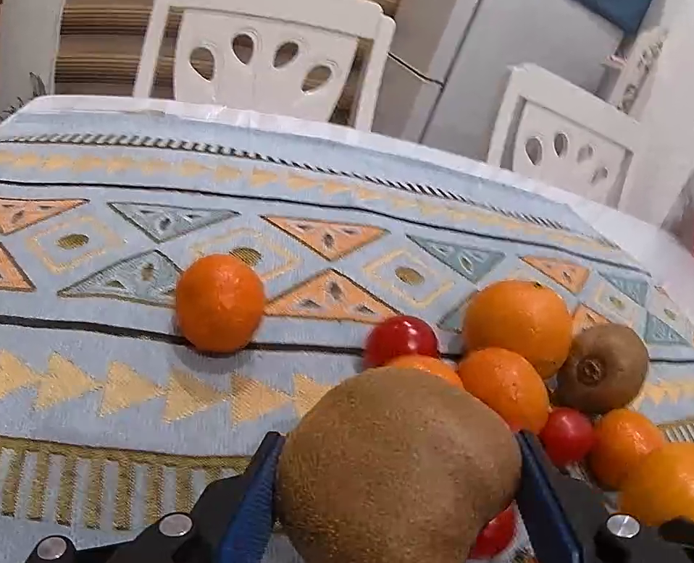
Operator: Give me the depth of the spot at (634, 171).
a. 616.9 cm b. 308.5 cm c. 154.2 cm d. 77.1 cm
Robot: d
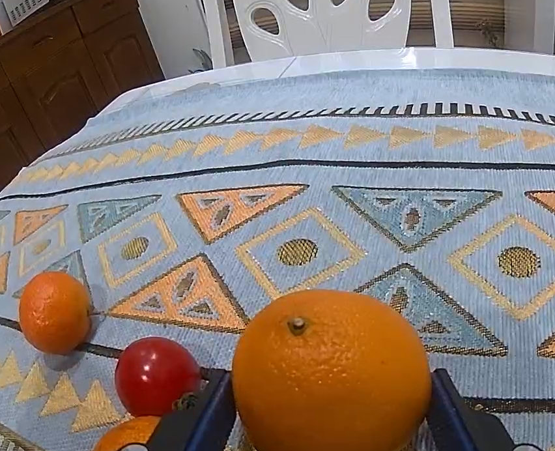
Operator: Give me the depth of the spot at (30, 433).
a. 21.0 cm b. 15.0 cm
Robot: b
